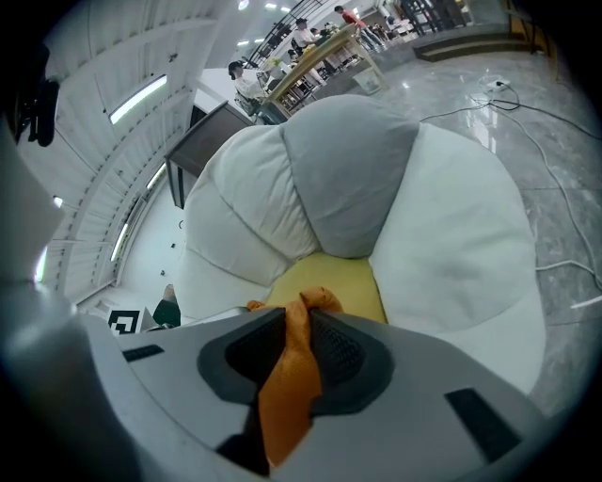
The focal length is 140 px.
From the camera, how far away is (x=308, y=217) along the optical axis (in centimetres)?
31.8

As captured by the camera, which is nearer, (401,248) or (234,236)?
(401,248)

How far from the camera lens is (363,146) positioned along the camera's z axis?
0.177m

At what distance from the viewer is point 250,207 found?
0.322m

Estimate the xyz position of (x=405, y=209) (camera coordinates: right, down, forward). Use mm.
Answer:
(153, -39, 175)

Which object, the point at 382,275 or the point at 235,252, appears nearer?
the point at 382,275

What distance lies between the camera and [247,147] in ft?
0.917

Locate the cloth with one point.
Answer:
(289,387)

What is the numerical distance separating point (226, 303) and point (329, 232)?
37.7 cm

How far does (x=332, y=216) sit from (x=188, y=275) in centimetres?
48.2

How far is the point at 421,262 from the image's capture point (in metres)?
0.142

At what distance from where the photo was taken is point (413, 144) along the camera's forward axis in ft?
0.506

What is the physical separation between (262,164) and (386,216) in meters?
0.261

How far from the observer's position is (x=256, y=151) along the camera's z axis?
10.83 inches

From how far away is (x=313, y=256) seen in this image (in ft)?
1.205

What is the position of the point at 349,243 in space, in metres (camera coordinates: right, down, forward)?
(0.098, 0.013, 0.271)

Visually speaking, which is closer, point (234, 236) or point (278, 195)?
point (278, 195)

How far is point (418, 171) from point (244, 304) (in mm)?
518
